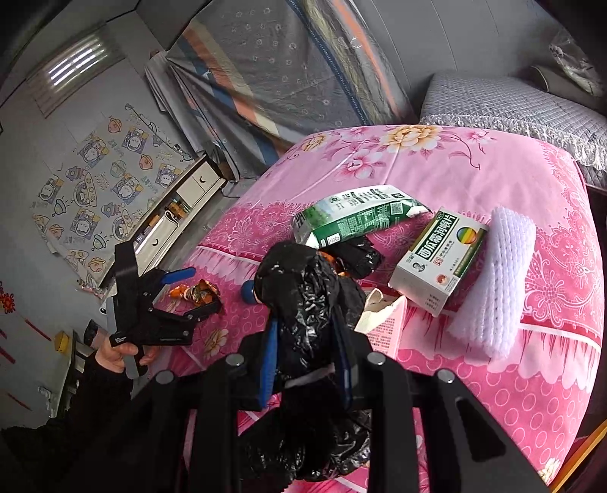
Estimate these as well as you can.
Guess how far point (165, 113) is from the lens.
Its depth is about 188.9 cm.
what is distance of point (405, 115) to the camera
It's 111.0 cm away.
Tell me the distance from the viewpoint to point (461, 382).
Maybe 5.9 cm.
